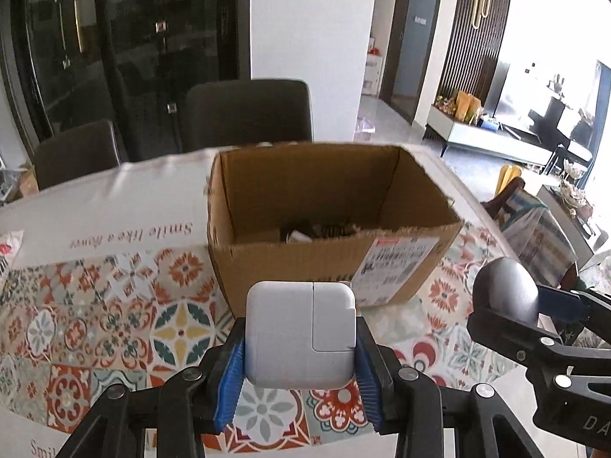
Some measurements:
Set the gripper width for the white square power adapter: how wide is it? Write numbers in words.

four centimetres

Identify whichever of the cardboard box @ (378,189) and the colourful tile-pattern cloth @ (144,322) lies farther from the camera.

the cardboard box

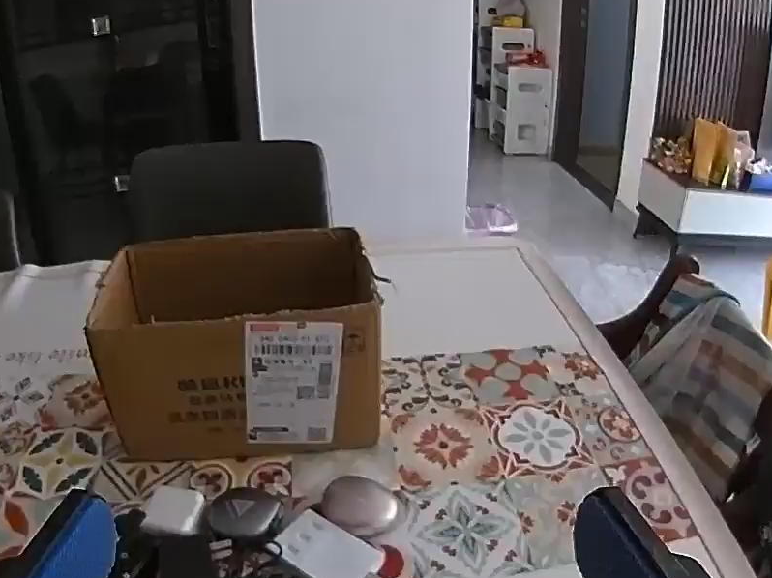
Set the gripper width for the cardboard box @ (165,289): how wide is it? Write numbers in words.

twenty-three centimetres

